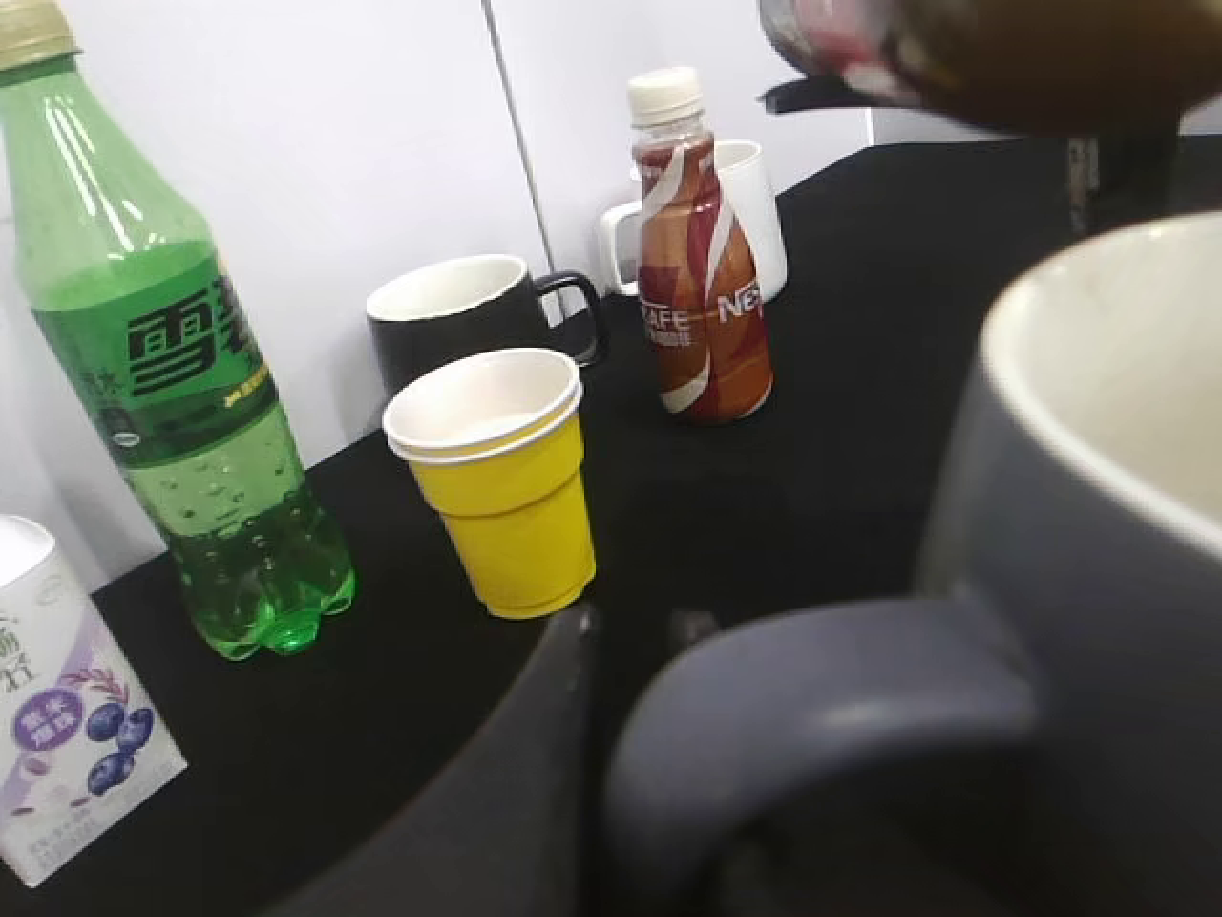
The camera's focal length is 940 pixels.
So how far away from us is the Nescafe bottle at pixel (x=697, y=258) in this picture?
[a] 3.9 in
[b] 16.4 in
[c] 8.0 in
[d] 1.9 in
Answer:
[b]
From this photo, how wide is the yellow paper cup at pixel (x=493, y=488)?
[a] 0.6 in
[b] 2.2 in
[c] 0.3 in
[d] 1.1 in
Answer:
[b]
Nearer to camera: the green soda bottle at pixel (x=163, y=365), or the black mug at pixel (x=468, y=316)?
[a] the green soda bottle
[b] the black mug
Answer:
[a]
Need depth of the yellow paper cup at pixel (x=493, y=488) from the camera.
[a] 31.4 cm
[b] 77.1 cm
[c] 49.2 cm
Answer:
[a]
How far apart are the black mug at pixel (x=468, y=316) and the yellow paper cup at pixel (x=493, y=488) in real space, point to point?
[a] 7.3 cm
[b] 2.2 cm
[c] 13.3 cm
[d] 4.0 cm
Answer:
[c]
